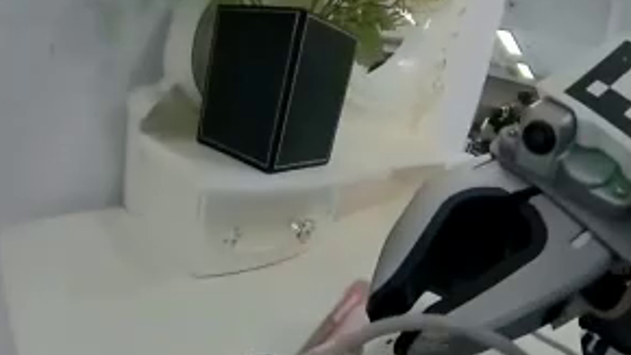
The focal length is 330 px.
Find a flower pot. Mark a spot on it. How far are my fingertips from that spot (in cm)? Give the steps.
Where the fingertips would meet: pixel (297, 351), depth ≈ 11.0 cm
Flower pot: pixel (277, 64), depth ≈ 22.1 cm
Forward = object depth - fingertip depth = 22.1 - 11.0 = 11.1 cm
Right of the fingertips ≈ -0.6 cm
Down from the fingertips ≈ -15.0 cm
Straight-line distance = √(forward² + right² + down²) = √(11.1² + (-0.6)² + (-15.0)²) = 18.7 cm
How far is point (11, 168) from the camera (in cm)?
26.1
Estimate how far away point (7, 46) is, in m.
0.219
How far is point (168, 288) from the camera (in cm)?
24.9
